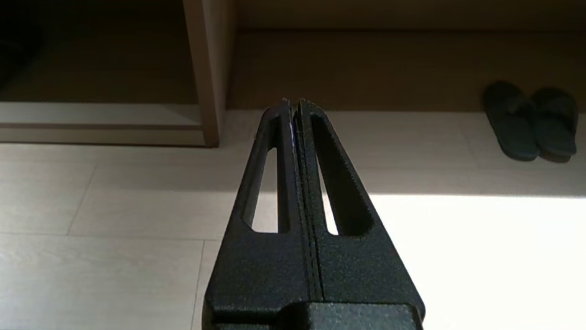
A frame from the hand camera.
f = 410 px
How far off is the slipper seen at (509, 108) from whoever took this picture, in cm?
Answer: about 102.6 cm
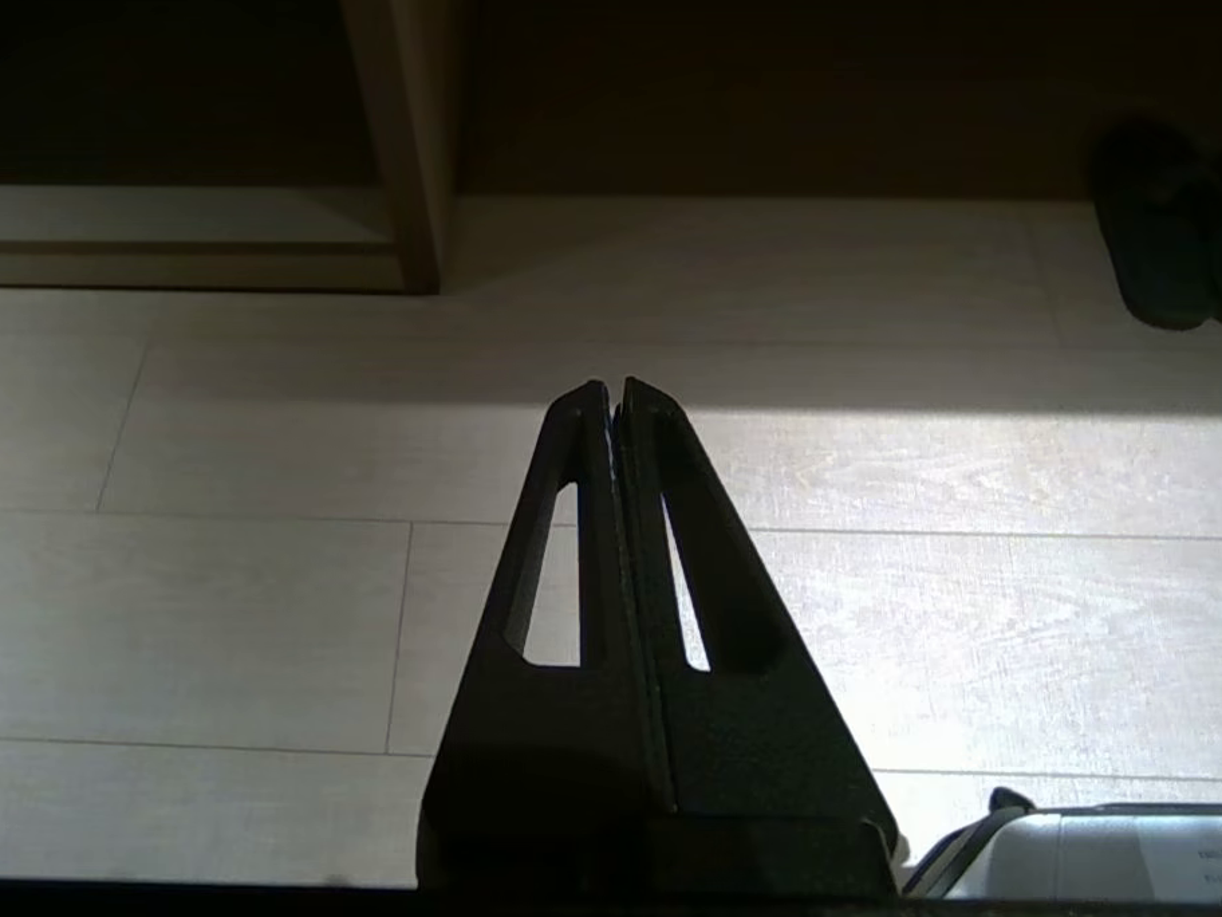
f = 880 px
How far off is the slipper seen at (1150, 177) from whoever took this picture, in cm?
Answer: about 89.2 cm
